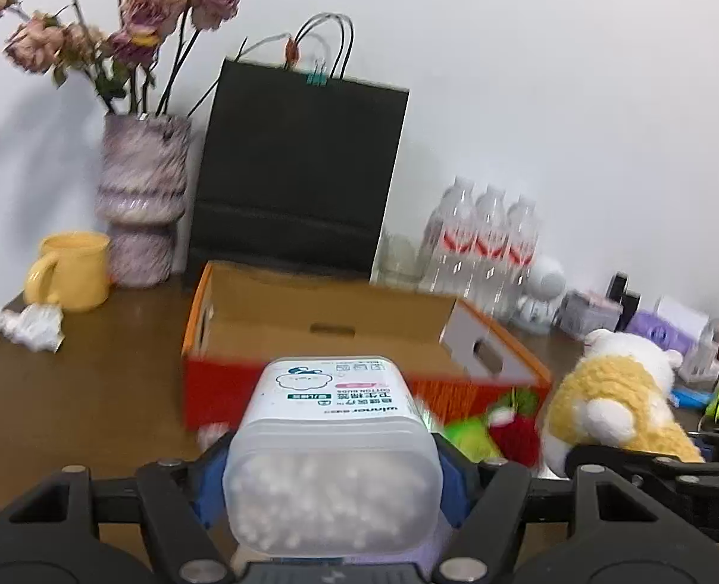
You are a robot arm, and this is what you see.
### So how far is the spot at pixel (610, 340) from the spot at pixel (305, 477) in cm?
18.8

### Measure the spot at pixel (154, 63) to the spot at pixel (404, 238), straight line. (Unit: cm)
47.2

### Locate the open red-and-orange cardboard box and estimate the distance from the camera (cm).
(337, 320), 55.9 centimetres

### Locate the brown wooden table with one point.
(39, 409)

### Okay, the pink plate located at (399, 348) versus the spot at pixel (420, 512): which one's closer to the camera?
not visible

